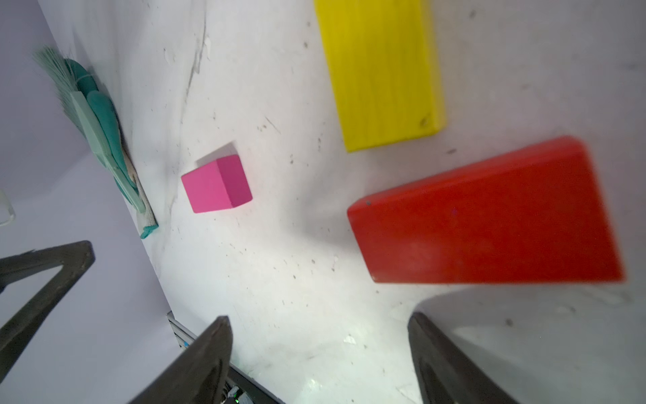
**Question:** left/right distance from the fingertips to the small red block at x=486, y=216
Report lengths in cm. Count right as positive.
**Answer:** 4

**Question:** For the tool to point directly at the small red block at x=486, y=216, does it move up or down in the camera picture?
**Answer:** up

